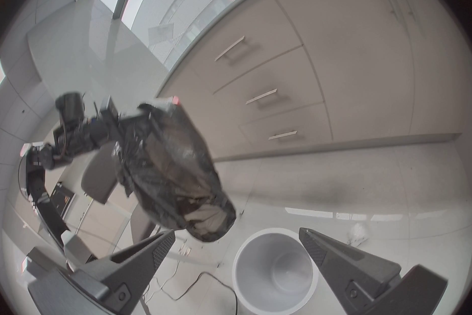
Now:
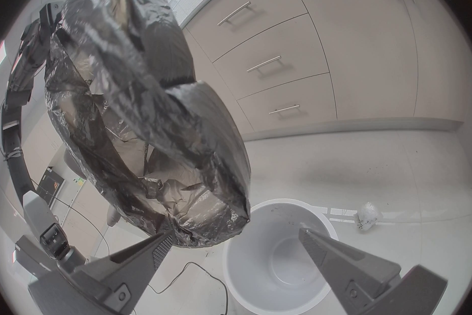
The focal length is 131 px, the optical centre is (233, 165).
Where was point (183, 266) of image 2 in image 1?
[197, 275]
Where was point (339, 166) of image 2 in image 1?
[334, 186]
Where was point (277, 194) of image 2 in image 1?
[278, 212]
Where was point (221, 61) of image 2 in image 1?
[222, 92]
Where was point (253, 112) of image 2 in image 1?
[254, 136]
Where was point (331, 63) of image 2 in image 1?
[326, 93]
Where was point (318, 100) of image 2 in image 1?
[314, 126]
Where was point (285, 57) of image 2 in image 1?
[281, 89]
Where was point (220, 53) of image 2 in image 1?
[220, 85]
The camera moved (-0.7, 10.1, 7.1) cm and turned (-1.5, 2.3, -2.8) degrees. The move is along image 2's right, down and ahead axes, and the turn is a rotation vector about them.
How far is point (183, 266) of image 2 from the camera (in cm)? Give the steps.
Match in image 1: (197, 275)
Lens distortion: too large to triangulate
Estimated depth ≈ 54.1 cm
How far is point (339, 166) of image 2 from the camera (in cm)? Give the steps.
Match in image 1: (334, 186)
Lens distortion: too large to triangulate
Estimated depth ≈ 46.0 cm
